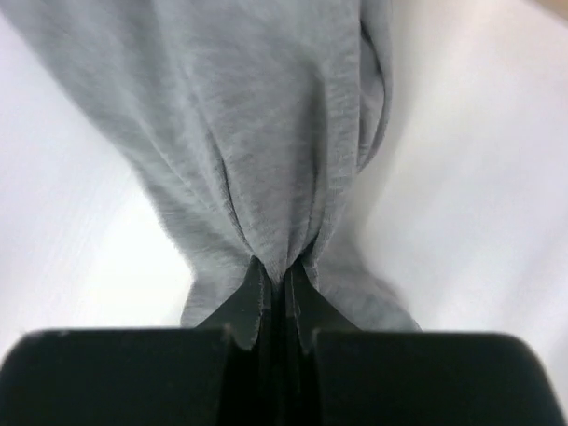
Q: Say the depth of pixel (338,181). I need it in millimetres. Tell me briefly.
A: Pixel (338,181) lies at roughly 156 mm from the camera.
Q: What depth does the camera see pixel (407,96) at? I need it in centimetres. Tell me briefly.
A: The depth of pixel (407,96) is 18.0 cm.
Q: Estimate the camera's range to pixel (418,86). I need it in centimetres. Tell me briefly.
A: In this image, the depth of pixel (418,86) is roughly 17.9 cm.
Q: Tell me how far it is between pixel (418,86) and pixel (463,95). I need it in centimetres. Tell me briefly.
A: Between pixel (418,86) and pixel (463,95), the distance is 2.2 cm.
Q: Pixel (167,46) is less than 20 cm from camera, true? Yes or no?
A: Yes
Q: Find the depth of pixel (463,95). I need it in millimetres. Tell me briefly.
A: Relative to the camera, pixel (463,95) sits at a depth of 177 mm.
